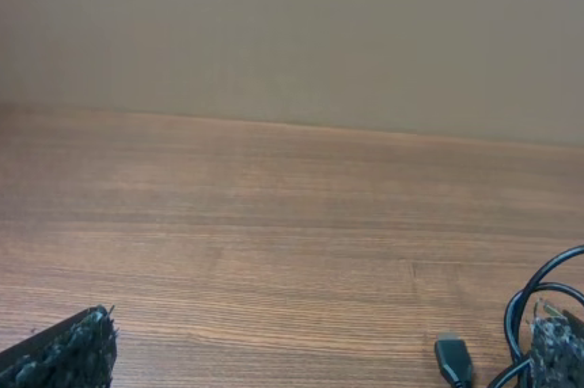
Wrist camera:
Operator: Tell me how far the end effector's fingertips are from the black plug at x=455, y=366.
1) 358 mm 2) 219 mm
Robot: 2
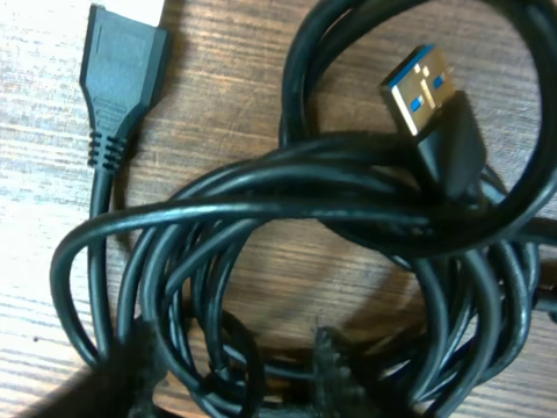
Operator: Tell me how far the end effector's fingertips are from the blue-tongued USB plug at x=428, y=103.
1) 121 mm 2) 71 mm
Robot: 2
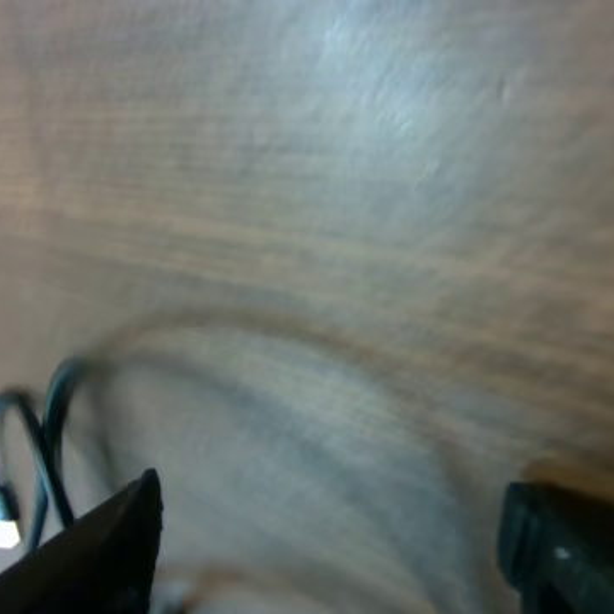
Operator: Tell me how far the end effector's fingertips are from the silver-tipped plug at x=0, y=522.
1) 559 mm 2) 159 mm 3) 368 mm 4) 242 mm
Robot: 4
